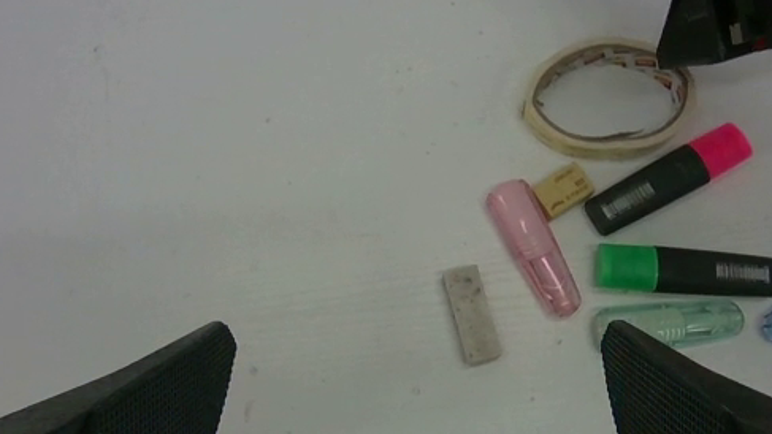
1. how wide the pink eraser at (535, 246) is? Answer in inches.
Approximately 1.0 inches.
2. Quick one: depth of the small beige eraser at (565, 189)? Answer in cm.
Approximately 36.4 centimetres.
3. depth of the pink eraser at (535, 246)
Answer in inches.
Approximately 14.0 inches.
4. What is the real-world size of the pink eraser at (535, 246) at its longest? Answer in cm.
Approximately 8.6 centimetres.
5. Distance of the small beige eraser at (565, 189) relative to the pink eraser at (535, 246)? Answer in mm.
Approximately 40 millimetres.
